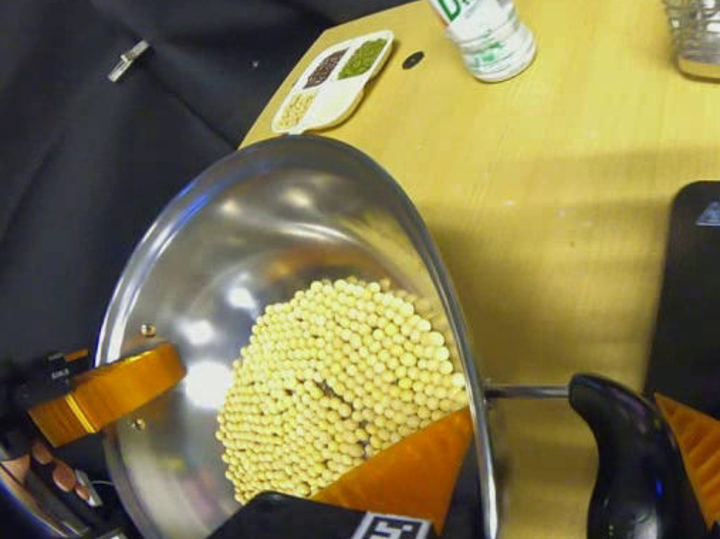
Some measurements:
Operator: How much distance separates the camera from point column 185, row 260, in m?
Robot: The camera is 0.265 meters from point column 185, row 260.
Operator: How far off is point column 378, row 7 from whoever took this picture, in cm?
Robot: About 63.2 centimeters.
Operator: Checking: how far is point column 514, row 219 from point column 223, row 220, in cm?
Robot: It's about 18.2 centimeters.
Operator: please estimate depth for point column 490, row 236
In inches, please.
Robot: It's roughly 11.5 inches from the lens.
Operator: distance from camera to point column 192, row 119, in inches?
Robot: 33.8 inches from the camera.
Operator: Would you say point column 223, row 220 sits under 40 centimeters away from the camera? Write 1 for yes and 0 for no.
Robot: 1
